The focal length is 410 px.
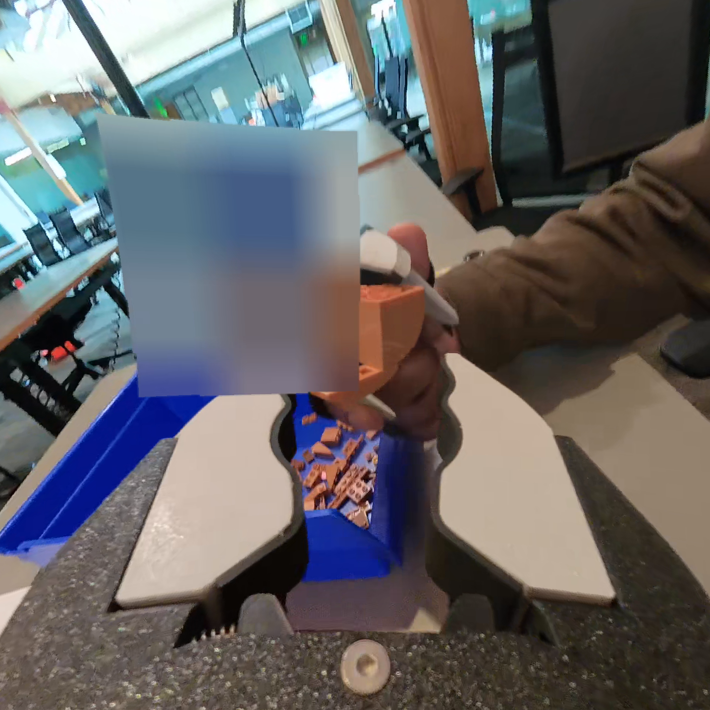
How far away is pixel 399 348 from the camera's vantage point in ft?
0.456

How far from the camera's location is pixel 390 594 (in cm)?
26.1

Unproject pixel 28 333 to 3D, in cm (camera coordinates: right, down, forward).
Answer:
(-173.5, -10.0, 226.0)

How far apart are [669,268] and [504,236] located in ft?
1.093

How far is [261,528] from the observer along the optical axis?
0.228ft

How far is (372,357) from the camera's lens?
0.135 metres

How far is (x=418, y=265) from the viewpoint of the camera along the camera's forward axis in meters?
0.203

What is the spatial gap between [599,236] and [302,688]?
36.4cm

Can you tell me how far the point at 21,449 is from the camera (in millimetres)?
2676

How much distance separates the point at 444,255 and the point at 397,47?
574.0 centimetres

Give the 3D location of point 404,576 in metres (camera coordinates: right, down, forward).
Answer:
(0.035, 0.154, 0.268)

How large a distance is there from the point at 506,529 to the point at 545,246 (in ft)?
1.002

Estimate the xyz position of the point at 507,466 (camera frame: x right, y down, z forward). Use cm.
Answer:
(3.2, 2.3, 8.1)

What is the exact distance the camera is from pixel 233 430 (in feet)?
0.307

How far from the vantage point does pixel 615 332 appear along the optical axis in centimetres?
33.6

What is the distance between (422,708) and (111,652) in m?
0.042

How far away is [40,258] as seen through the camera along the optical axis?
505.1 cm
